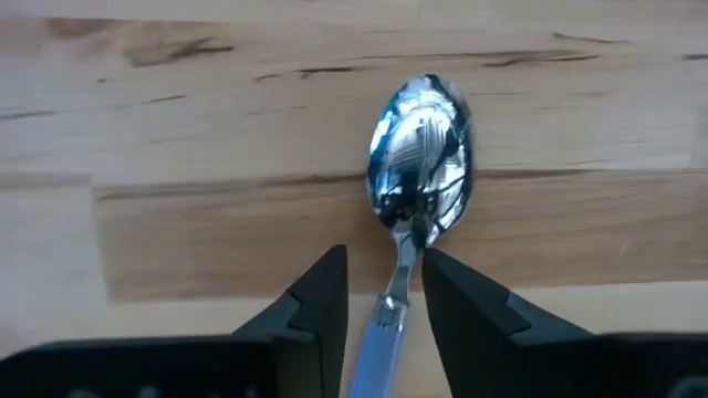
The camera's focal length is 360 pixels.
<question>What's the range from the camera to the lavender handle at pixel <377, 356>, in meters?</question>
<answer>It's roughly 0.121 meters from the lens.</answer>
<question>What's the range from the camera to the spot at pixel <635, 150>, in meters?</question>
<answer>It's roughly 0.120 meters from the lens.</answer>
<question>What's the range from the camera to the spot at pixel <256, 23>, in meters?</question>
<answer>It's roughly 0.103 meters from the lens.</answer>
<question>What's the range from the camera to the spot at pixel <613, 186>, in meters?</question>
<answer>It's roughly 0.123 meters from the lens.</answer>
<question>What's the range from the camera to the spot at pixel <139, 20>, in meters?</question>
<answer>It's roughly 0.101 meters from the lens.</answer>
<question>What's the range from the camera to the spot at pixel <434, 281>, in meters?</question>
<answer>It's roughly 0.092 meters from the lens.</answer>
